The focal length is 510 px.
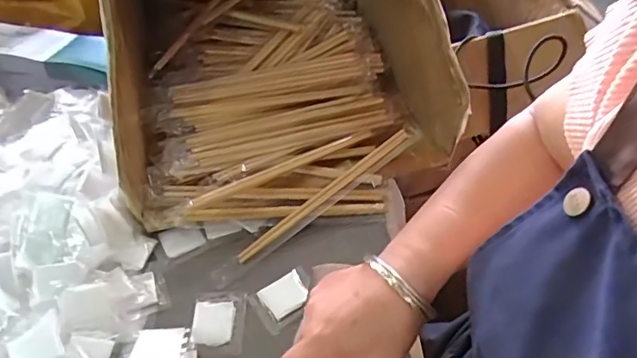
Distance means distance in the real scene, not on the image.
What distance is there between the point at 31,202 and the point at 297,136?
0.278 m

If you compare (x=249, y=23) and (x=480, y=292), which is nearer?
(x=480, y=292)

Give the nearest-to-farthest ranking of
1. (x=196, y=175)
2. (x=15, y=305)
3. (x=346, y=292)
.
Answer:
(x=346, y=292) → (x=15, y=305) → (x=196, y=175)

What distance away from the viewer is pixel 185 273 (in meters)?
0.512

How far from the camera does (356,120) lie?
1.958ft

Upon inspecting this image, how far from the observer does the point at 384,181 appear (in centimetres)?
56.9

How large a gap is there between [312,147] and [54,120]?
296 mm

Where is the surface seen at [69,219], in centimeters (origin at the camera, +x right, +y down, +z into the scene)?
(-24.3, 3.9, 49.5)

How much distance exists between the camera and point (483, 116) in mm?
704

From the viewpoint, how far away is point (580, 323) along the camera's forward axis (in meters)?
0.240

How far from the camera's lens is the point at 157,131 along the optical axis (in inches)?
22.51

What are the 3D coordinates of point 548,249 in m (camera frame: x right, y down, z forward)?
(0.123, 0.038, 0.271)

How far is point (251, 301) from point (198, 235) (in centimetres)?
9.6

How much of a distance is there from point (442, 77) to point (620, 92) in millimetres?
330

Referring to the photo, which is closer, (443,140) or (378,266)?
(378,266)

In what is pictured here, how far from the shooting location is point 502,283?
29.7 cm

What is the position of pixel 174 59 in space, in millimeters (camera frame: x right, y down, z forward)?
(-186, -154, 654)

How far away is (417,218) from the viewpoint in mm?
402

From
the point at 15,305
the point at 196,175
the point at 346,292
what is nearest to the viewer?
the point at 346,292

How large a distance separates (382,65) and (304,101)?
0.135 meters

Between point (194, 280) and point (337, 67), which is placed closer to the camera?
point (194, 280)

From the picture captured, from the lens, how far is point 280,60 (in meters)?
0.641

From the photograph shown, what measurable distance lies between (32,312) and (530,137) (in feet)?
1.494
